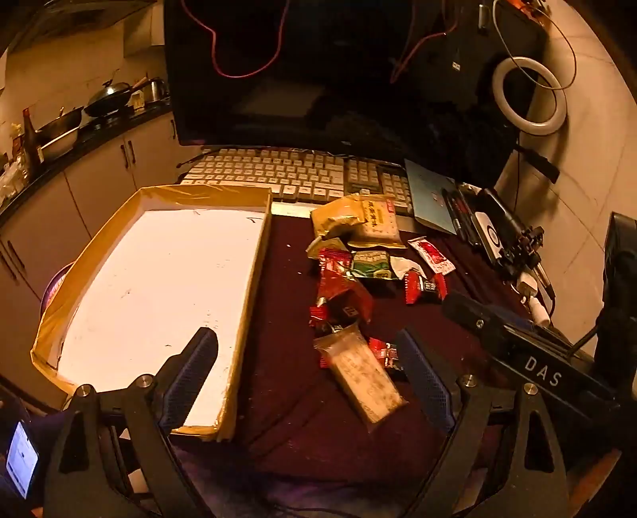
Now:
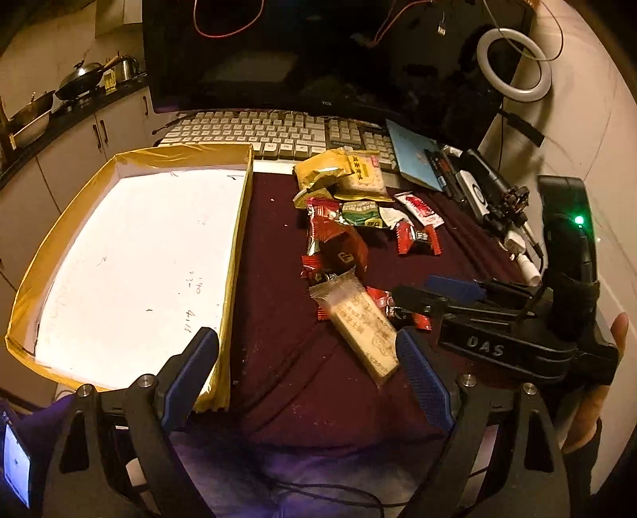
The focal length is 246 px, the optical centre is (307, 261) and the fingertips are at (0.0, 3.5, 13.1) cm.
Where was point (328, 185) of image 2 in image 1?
[342, 232]
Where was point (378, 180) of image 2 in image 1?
[392, 227]
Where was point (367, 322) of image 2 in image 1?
[365, 374]
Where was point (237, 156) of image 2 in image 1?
[257, 199]
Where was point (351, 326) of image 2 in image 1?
[349, 376]
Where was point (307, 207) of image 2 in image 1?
[319, 257]
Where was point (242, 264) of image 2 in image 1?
[255, 311]
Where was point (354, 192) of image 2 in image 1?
[368, 239]
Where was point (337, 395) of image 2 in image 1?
[331, 436]
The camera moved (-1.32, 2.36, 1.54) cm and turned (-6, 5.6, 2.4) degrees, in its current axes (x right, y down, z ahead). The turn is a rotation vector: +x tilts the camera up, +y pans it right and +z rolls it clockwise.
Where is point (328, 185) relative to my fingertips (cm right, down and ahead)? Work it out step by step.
Same point in image 1: (342, 232)
Lens distortion: too large to triangulate
Estimated depth: about 29.7 cm
Right of the camera: about 2.6 cm
Down from the camera: about -9.5 cm
Offset = (right, down, depth) - fingertips = (2.6, -9.5, 29.7) - (0.0, 3.5, 13.1) = (2.6, -13.0, 16.6) cm
Between the fingers? no
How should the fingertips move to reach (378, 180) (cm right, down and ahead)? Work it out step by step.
Same point in image 1: (392, 227)
Lens distortion: too large to triangulate
Estimated depth: about 31.2 cm
Right of the camera: about 9.7 cm
Down from the camera: about -11.0 cm
Offset = (right, down, depth) - fingertips = (9.7, -11.0, 31.2) - (0.0, 3.5, 13.1) = (9.7, -14.5, 18.1) cm
Between the fingers? no
